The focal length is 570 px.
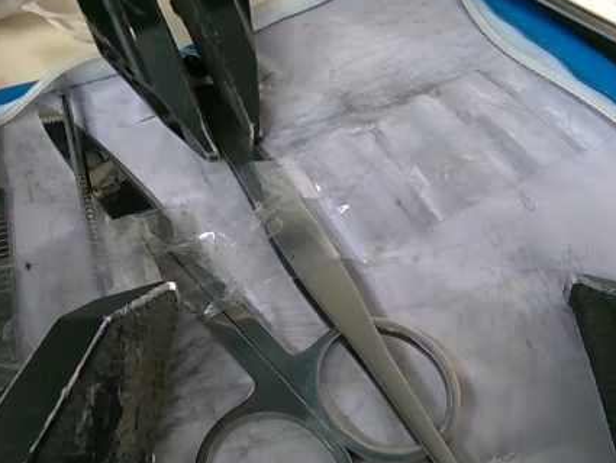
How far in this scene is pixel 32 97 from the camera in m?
0.157

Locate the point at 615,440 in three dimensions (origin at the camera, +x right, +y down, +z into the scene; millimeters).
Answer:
(47, 32, 84)

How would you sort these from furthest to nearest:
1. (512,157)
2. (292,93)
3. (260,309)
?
(292,93), (512,157), (260,309)

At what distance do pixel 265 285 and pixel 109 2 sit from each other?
0.073 meters

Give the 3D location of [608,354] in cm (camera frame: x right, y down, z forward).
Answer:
(4.8, 2.0, 8.8)

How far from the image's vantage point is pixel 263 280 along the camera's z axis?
0.368ft

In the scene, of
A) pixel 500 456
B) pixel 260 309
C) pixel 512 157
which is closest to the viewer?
pixel 500 456

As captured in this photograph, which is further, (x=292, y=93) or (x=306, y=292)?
(x=292, y=93)

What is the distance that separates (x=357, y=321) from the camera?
104 millimetres

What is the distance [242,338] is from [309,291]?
0.052 ft

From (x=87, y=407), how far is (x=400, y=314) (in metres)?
0.058

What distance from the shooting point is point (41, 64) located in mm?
187

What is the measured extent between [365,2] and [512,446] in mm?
141

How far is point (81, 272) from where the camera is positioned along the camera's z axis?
0.386ft

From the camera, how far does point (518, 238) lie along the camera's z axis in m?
0.115

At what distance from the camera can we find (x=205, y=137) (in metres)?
0.134

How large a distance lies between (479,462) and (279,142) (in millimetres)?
84

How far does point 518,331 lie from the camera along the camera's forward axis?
101 millimetres

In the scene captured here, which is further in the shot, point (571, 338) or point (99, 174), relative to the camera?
point (99, 174)

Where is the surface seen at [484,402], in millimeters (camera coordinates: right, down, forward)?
(30, 29, 93)

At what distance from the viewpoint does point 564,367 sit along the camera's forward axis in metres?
0.096

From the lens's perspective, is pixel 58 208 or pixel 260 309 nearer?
pixel 260 309

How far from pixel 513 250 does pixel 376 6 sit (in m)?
0.100
